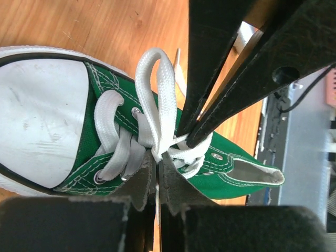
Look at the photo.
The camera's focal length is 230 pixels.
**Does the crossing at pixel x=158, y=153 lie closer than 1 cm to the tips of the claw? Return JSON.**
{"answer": false}

